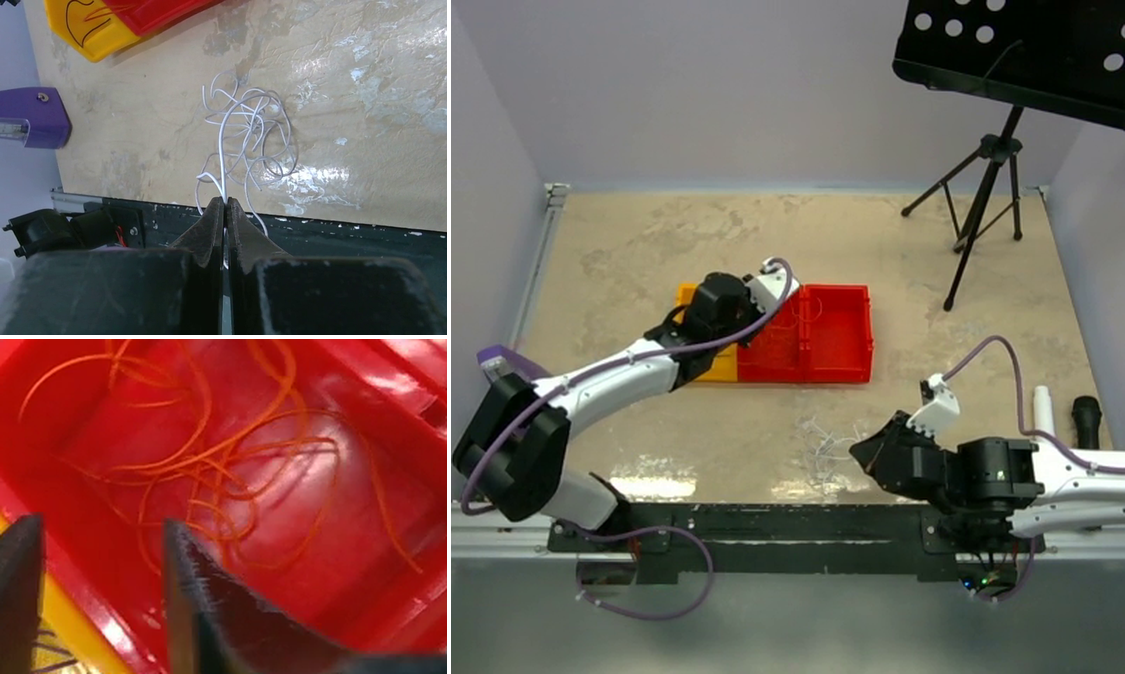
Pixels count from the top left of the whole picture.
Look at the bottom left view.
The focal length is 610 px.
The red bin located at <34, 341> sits 200 mm from the camera.
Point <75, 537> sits 207 mm from the camera.
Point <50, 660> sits 270 mm from the camera.
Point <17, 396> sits 214 mm from the camera.
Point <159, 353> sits 263 mm from the camera.
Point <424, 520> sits 245 mm from the camera.
